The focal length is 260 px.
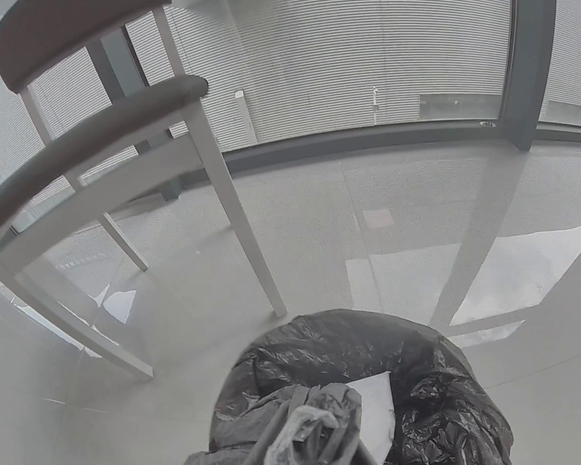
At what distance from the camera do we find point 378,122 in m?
0.977

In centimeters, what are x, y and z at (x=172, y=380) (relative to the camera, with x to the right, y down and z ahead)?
(-25.2, 29.9, 45.0)

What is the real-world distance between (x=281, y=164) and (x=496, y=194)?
30.12 inches

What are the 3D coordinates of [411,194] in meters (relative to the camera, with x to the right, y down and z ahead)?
(0.361, -0.120, 0.724)

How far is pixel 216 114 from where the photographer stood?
0.966 m

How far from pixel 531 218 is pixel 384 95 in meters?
0.681

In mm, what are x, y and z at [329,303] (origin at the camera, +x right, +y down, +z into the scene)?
(81, 147, 515)

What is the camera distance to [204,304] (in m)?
0.585

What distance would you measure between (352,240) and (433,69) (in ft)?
2.560

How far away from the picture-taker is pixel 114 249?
2.873 ft

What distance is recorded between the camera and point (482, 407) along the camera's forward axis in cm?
13.7

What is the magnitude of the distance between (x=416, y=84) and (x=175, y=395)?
1234 mm

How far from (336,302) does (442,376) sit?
34.9 cm

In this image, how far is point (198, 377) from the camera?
0.447 metres

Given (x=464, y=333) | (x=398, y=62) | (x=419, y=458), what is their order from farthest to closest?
(x=398, y=62), (x=464, y=333), (x=419, y=458)

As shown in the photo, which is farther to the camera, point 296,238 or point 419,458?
point 296,238

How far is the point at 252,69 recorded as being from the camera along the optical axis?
2.832 feet

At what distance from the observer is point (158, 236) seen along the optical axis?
85.0 cm

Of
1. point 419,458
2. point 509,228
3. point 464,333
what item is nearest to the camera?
point 419,458

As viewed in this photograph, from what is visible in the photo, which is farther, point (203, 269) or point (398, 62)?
point (398, 62)

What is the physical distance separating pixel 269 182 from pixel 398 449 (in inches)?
34.47

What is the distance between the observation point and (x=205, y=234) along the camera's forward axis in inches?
31.12

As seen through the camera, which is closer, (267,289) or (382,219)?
(267,289)
